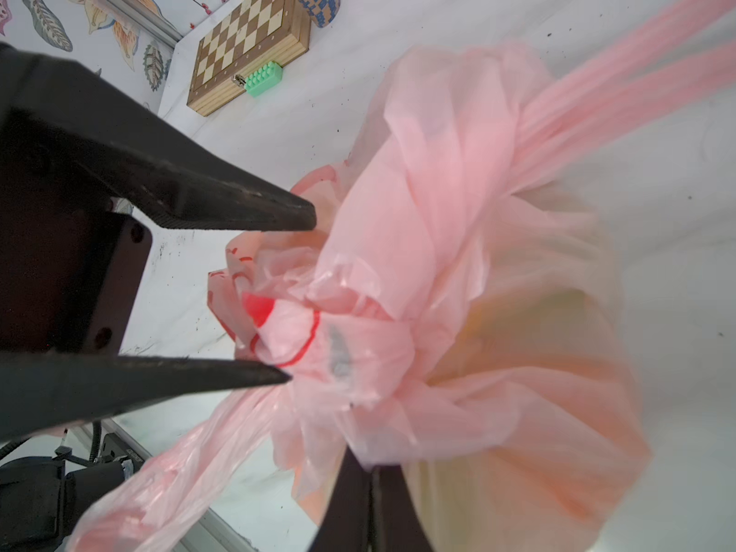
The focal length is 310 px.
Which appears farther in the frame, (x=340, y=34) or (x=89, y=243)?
(x=340, y=34)

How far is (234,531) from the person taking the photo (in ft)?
1.000

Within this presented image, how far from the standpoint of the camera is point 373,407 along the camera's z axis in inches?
3.54

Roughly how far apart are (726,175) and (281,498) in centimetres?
36.7

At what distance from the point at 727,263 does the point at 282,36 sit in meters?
0.436

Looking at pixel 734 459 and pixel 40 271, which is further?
pixel 734 459

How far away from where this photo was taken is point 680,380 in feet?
0.498

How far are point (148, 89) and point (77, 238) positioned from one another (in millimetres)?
799

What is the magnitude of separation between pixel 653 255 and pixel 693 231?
0.064 ft

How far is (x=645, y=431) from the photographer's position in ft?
0.512

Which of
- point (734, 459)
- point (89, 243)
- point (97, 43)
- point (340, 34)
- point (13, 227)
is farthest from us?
point (97, 43)

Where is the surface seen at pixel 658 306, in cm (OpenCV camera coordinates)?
(15.0, 1.5, 16.0)

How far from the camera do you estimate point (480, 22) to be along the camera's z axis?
245mm

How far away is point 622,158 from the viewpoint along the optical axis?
17.6cm

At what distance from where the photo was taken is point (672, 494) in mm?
148

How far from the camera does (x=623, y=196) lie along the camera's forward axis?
17.4cm

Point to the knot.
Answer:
(365, 352)

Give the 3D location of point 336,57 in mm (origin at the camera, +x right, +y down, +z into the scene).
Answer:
(-35, -231, 342)
